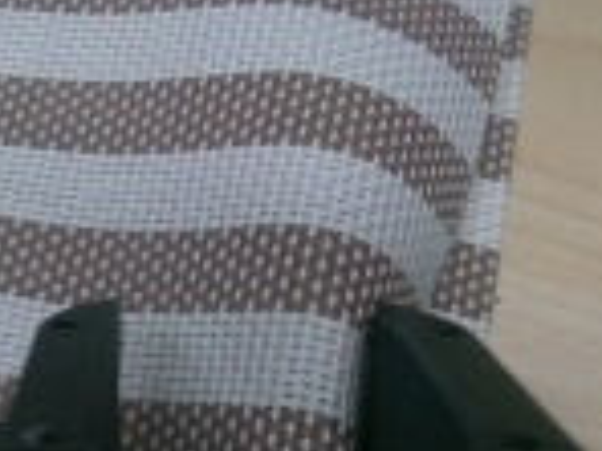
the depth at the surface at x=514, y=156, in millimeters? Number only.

140

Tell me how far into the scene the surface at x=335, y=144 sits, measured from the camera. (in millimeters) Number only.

117

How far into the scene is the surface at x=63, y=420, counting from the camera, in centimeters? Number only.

6.6

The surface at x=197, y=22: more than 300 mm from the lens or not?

no

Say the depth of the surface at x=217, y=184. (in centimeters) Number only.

10.2

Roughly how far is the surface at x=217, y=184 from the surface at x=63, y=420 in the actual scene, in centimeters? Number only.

4.2

